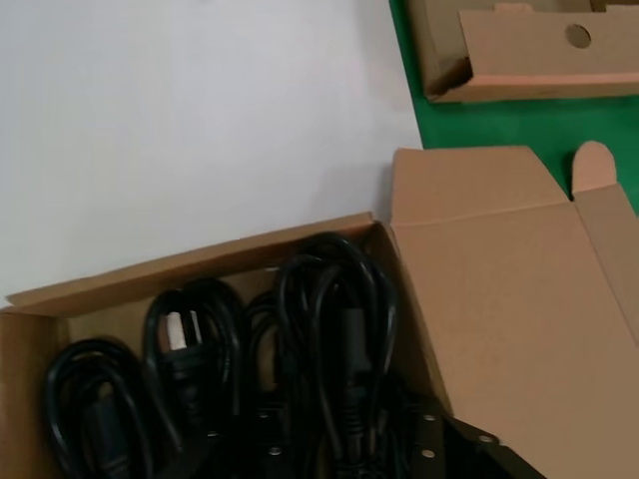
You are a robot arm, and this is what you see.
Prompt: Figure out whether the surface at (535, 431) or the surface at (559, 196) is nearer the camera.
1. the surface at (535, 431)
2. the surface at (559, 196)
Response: 1.

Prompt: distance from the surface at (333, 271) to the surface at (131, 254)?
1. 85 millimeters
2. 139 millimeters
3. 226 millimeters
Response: 2.

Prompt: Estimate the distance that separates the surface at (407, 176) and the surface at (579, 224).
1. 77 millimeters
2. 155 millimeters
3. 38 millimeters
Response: 2.

